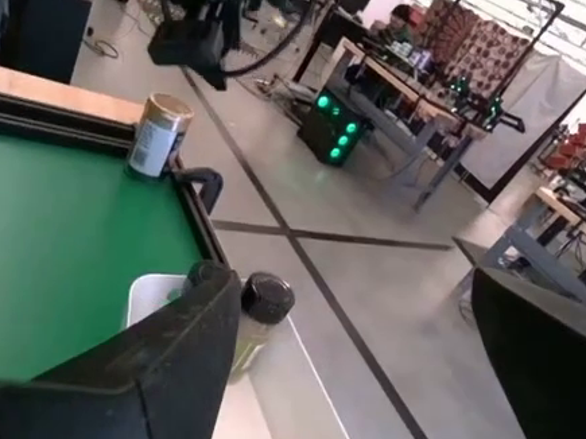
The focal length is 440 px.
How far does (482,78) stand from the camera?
11.676 feet

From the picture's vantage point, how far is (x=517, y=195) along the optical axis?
459.9 centimetres

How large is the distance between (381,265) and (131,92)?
6.585 ft

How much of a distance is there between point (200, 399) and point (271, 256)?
2.142 m

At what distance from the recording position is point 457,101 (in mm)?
3376

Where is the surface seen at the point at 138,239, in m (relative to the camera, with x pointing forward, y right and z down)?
(0.513, -0.179, 0.022)

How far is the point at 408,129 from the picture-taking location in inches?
139.96

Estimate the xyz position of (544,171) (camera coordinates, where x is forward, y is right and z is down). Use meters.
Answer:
(4.483, 2.655, -0.505)

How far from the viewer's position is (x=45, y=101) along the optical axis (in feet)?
2.129

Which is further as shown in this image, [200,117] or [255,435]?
[200,117]

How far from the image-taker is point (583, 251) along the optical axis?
2.949 metres

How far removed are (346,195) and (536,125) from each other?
2.400 metres

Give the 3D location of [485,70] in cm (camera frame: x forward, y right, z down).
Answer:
(354.8, 160.0, -123.6)

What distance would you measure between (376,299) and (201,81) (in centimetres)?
249.6

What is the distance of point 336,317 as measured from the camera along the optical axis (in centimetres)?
206.4

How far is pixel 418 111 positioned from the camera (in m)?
3.321

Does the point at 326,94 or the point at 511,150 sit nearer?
the point at 326,94

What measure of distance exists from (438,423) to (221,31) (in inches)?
73.78

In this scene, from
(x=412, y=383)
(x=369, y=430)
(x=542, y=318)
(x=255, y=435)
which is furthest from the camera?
(x=412, y=383)

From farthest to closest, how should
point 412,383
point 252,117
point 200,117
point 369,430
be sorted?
point 252,117
point 200,117
point 412,383
point 369,430

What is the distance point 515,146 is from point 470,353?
2897 millimetres

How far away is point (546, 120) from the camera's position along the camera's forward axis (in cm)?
428.5

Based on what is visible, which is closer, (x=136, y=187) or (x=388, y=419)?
(x=136, y=187)
